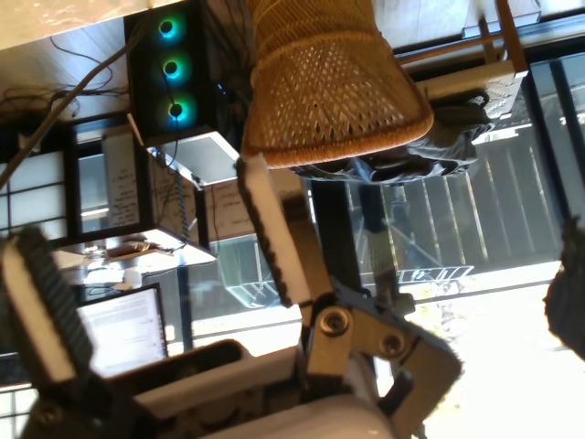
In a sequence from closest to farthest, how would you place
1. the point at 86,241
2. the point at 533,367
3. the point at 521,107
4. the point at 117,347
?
the point at 86,241
the point at 117,347
the point at 521,107
the point at 533,367

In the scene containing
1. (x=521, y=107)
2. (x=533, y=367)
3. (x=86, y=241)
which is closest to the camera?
(x=86, y=241)

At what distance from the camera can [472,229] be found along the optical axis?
3.115m

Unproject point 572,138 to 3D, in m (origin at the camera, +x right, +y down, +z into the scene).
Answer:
(1.239, -0.372, 2.464)

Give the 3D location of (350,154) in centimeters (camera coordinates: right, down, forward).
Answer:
(14.0, -16.0, 128.8)

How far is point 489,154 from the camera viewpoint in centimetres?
318.8

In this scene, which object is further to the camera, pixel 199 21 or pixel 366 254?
pixel 366 254

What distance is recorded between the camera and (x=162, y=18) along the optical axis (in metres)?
1.710

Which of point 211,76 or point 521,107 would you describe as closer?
point 211,76

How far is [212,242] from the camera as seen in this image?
7.735 feet

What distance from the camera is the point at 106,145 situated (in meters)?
2.598

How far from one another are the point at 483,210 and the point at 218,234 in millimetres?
1582

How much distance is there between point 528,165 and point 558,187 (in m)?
0.718

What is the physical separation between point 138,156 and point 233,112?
39.1 centimetres

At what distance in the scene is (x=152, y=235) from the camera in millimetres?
1689

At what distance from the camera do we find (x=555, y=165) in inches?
97.41

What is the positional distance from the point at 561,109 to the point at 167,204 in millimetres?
1773

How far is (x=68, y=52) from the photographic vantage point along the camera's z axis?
1962mm

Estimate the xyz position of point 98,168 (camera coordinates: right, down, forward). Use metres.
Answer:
(-0.919, -0.261, 2.676)

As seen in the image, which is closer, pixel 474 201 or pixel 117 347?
pixel 117 347

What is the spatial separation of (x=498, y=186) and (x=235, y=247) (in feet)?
4.971

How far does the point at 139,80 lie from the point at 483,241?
215.0 centimetres

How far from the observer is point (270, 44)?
5.016 feet
